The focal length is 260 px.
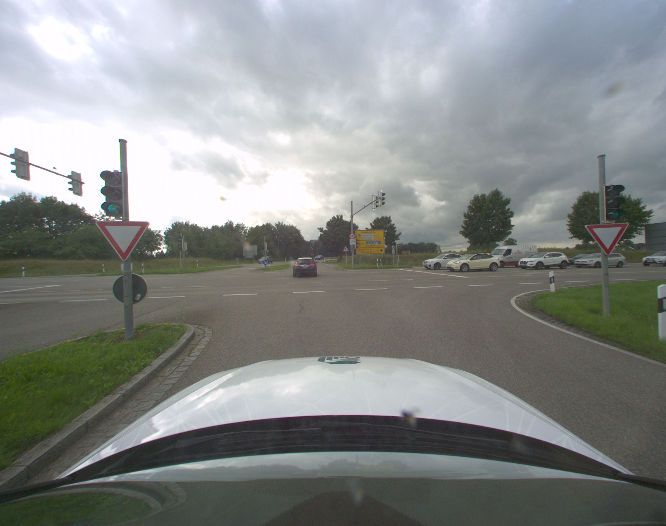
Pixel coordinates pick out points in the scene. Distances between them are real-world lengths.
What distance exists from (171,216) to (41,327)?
4.74 m

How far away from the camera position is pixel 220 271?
2777 centimetres

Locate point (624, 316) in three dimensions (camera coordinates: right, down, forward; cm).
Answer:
(618, 111, 542)

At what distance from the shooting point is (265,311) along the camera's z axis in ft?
25.0

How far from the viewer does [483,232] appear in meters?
39.2

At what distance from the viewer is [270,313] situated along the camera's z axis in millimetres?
7379

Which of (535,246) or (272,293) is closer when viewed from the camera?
(272,293)

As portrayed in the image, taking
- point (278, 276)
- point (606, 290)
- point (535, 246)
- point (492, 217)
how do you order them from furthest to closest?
point (492, 217), point (535, 246), point (278, 276), point (606, 290)

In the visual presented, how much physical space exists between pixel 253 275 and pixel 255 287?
8876mm

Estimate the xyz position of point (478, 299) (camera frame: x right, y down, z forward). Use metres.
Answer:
(5.23, 1.28, 9.24)

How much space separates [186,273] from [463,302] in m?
8.10

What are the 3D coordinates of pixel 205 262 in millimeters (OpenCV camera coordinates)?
(-2726, -13, 5514)

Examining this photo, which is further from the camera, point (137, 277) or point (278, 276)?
point (137, 277)

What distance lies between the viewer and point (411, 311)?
7215mm

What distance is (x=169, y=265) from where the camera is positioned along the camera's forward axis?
17.2 ft

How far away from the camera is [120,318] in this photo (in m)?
7.19

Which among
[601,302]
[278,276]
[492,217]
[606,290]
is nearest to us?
[601,302]

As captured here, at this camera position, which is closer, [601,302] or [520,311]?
[520,311]

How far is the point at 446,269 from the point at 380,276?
374 inches

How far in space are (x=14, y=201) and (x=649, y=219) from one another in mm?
102470

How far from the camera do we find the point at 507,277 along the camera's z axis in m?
16.5

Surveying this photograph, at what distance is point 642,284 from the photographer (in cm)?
1150

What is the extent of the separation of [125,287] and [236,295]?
8788 millimetres
